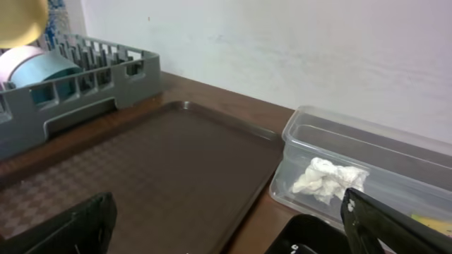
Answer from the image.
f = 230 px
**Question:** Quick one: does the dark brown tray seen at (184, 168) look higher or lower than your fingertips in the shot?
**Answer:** Higher

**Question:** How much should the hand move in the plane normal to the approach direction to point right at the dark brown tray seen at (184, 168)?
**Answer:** Left: 0.065m / down: 0.144m

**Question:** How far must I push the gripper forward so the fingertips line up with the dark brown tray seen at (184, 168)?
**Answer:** 0.235m

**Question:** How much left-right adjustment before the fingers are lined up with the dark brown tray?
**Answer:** Left: 0.065m

